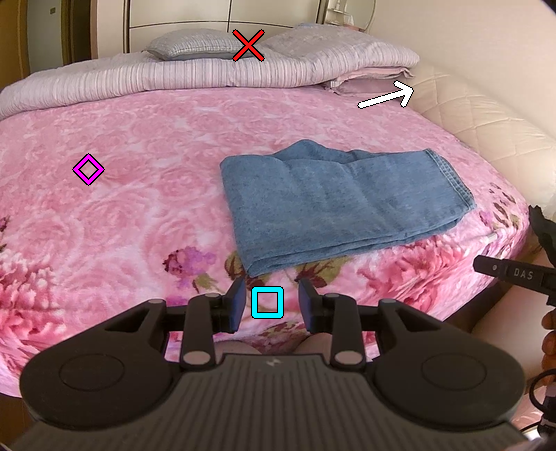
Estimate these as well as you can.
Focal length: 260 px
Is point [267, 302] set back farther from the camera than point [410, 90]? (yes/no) no
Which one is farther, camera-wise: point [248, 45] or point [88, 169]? point [248, 45]
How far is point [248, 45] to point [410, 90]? 79.8 cm
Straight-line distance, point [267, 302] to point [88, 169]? 43.8 cm
